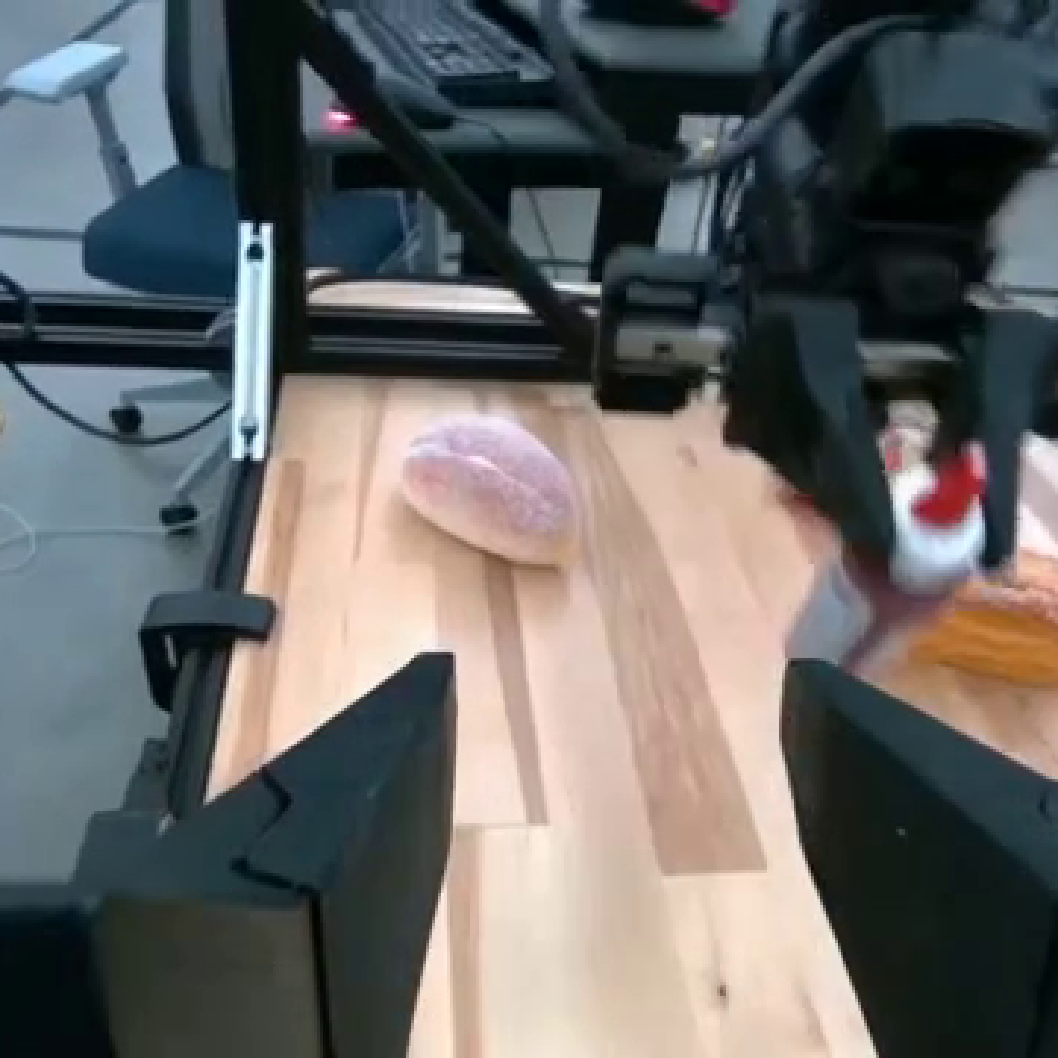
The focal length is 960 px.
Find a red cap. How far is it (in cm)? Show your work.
Location: (953, 495)
Edges: (930, 524), (978, 453)
Size in the image = √((978 − 930)² + (524 − 453)²) = 86 px
Actual size ≈ 2.2 cm
Distance from the camera = focal length × actual size / size in the image = 960 × 2.2 / 86 = 24.6 cm
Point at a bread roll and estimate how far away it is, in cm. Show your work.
Location: (489, 486)
Edges: (413, 444), (576, 526)
Size in the image = √((576 − 413)² + (526 − 444)²) = 182 px
Actual size ≈ 10.1 cm
Distance from the camera = focal length × actual size / size in the image = 960 × 10.1 / 182 = 53.3 cm
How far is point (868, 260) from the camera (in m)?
0.295
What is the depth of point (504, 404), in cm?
67.6
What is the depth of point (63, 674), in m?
1.556
